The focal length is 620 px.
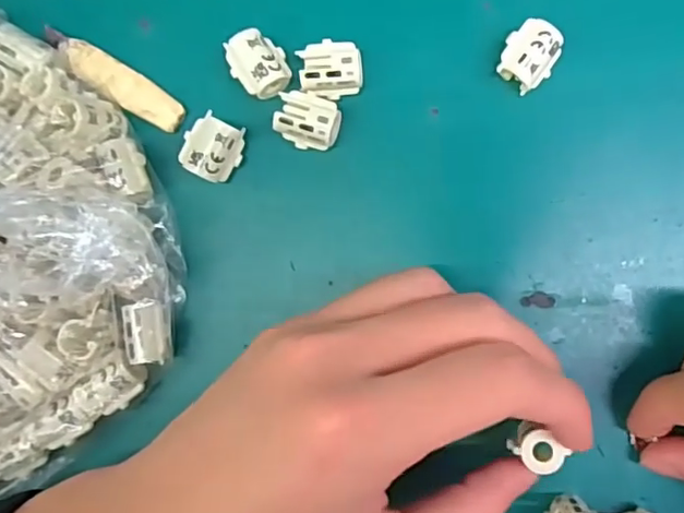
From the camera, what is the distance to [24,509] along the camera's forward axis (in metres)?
0.211

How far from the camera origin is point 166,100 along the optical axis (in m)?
0.239

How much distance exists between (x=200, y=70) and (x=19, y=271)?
96 millimetres

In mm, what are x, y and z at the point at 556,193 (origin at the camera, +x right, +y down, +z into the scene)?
(80, -23, 220)

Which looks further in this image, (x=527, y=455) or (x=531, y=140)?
(x=531, y=140)

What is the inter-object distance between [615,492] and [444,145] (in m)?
0.142

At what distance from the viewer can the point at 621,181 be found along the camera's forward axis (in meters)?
0.216

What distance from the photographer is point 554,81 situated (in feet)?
0.716

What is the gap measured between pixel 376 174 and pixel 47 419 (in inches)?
5.80

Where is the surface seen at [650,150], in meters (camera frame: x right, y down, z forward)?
(0.113, -0.039, 0.214)

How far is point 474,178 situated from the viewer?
8.93 inches

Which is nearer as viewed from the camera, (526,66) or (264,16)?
(526,66)

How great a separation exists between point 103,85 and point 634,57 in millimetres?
197

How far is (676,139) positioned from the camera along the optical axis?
0.212 metres

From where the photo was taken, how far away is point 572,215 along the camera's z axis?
219 millimetres

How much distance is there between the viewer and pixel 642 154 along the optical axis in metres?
0.215

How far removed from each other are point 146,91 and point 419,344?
145mm

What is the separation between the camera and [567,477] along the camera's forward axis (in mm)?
220

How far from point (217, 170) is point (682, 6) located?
18.0cm

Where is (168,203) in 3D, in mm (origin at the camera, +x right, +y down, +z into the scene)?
(-64, -20, 240)

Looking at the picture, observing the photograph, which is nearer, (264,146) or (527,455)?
(527,455)
